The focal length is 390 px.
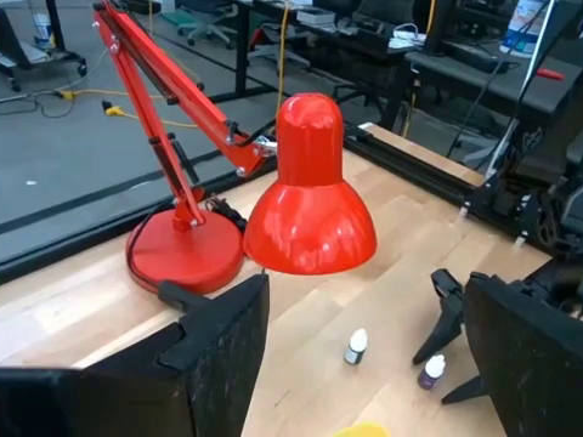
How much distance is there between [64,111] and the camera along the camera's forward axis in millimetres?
2779

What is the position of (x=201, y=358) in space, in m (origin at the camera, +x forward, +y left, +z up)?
(0.062, 0.014, -0.022)

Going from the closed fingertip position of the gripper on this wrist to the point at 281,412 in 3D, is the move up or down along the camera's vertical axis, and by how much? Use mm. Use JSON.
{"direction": "down", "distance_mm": 168}

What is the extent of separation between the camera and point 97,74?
3.291 meters

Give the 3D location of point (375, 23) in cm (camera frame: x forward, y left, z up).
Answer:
(232.7, -50.7, 116.8)

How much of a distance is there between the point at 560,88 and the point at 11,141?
8.931 ft

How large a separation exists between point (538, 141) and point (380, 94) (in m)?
3.222

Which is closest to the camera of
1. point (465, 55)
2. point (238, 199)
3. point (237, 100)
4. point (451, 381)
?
point (451, 381)

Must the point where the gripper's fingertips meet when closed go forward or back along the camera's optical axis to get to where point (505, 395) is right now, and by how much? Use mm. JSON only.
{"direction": "back", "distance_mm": 40}

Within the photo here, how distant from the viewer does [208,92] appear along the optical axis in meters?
3.377

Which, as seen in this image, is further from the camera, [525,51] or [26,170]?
[26,170]

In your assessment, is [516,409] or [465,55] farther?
[465,55]

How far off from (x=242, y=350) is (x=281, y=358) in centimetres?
36.9

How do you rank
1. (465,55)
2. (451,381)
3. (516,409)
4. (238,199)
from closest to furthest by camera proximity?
(516,409) → (451,381) → (238,199) → (465,55)

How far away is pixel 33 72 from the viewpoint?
3.160 m

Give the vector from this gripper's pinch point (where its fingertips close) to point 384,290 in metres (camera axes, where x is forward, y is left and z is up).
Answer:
(0.421, -0.110, -0.079)

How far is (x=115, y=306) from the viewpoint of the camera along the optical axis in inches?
17.94

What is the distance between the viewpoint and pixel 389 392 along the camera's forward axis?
409 millimetres

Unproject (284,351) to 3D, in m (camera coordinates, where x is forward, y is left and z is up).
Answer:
(0.435, 0.007, -0.147)

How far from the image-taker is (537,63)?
0.834 metres

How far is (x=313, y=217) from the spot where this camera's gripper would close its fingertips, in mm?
211

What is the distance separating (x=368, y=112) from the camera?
3502 millimetres

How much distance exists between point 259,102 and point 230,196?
288.8cm

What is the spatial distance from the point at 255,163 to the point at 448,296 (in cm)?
30.7

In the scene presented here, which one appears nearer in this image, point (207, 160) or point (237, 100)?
point (207, 160)

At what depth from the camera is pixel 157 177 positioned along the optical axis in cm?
228.6

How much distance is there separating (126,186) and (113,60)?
1.828m
